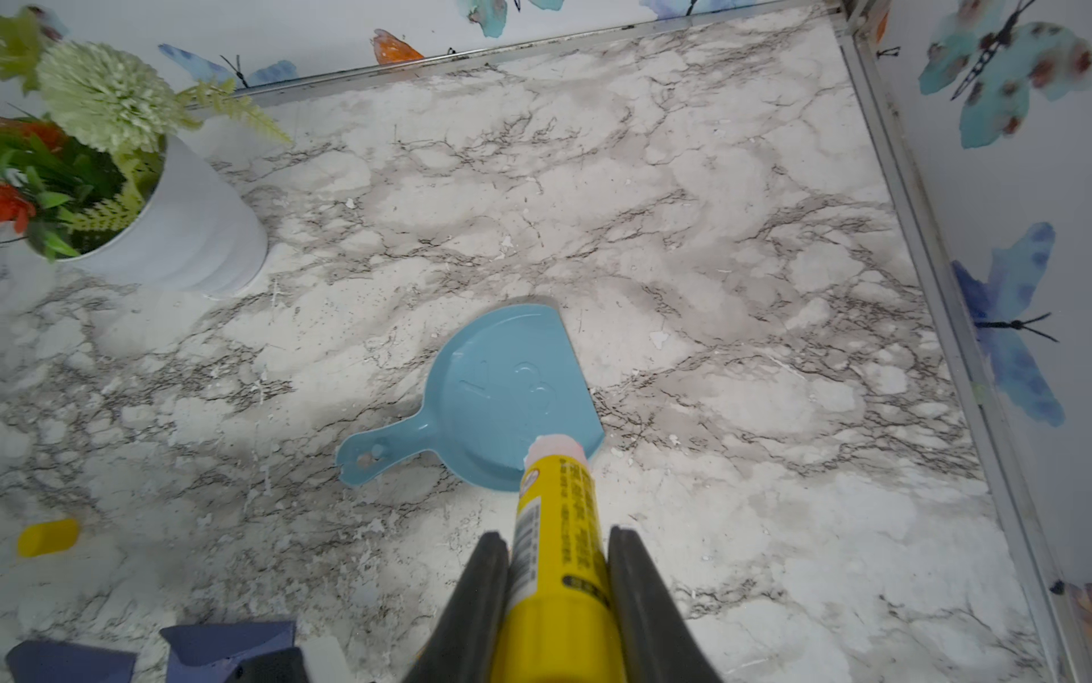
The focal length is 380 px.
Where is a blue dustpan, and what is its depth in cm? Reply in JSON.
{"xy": [506, 390], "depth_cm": 33.2}
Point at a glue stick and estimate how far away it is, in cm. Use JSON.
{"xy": [559, 644], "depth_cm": 5.9}
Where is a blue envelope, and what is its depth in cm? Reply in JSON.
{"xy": [210, 648], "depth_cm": 30.6}
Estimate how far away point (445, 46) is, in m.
0.460
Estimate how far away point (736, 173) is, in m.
0.360
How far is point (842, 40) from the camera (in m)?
0.384
